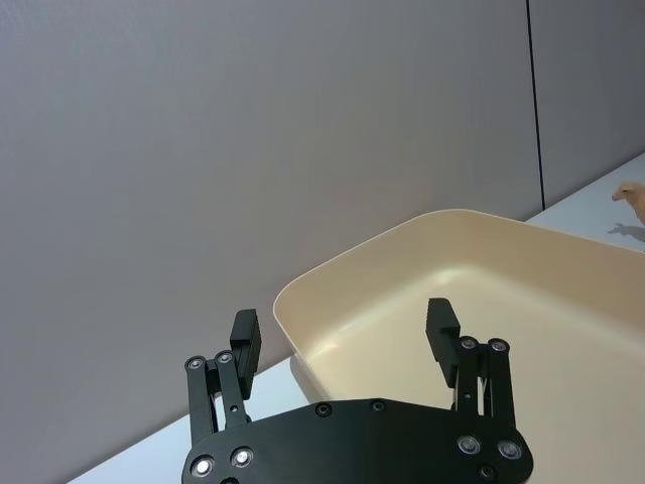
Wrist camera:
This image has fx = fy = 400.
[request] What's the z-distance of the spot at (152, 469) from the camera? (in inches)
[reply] 12.3 in
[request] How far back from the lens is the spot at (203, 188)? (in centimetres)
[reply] 33.7 cm
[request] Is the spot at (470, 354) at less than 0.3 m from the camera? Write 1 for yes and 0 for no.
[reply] 1
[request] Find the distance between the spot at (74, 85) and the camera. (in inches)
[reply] 10.8 in
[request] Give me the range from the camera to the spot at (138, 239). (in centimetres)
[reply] 32.3 cm
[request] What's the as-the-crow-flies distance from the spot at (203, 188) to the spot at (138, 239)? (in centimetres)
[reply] 6.7 cm
